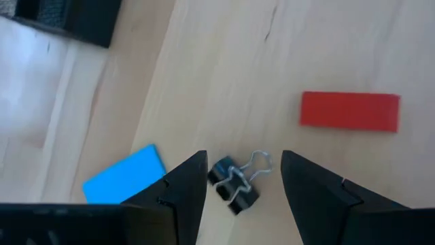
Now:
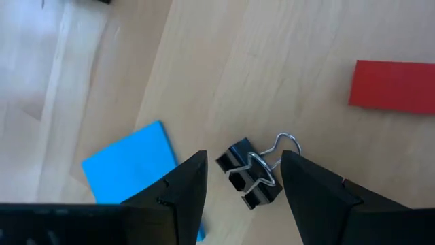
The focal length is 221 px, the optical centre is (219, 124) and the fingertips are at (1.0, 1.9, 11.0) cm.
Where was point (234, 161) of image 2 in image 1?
[219, 175]
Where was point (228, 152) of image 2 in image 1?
[214, 168]
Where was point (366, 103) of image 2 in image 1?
[315, 122]
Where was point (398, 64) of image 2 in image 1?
[336, 93]
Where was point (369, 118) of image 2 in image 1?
[316, 135]
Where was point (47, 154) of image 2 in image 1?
[48, 179]
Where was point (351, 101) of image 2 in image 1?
[302, 121]
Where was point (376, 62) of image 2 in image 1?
[319, 93]
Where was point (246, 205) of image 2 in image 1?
[231, 212]
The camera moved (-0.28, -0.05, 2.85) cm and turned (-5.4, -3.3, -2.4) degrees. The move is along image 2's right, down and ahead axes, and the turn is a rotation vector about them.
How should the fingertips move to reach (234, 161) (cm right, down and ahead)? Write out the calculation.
In image 1: (219, 175)
Lens distortion: small
With the camera's turn undone = (219, 175) rotated by (5.4, 3.3, 2.4) degrees = (230, 154)
Parallax in y = 154 − 161 = -7 px, too small to triangulate
Depth ≈ 11.5 cm
Right of the camera = (x − centre x) × depth / focal length = (234 − 219) × 11.5 / 221 = 0.8 cm
Down from the camera = (y − centre y) × depth / focal length = (161 − 124) × 11.5 / 221 = 1.9 cm
Offset = (right, down, depth) − fingertips = (0.8, 1.9, 11.5) − (1.0, 1.9, 11.0) = (-0.2, 0.0, 0.5) cm
Between the fingers? maybe
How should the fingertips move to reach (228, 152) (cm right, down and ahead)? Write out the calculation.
In image 1: (214, 168)
Lens distortion: small
With the camera's turn undone = (214, 168) rotated by (5.4, 3.3, 2.4) degrees = (225, 147)
Parallax in y = 147 − 152 = -5 px, too small to triangulate
Depth ≈ 11.6 cm
Right of the camera = (x − centre x) × depth / focal length = (228 − 219) × 11.6 / 221 = 0.5 cm
Down from the camera = (y − centre y) × depth / focal length = (152 − 124) × 11.6 / 221 = 1.5 cm
Offset = (right, down, depth) − fingertips = (0.5, 1.5, 11.6) − (1.0, 1.9, 11.0) = (-0.5, -0.4, 0.6) cm
Between the fingers? maybe
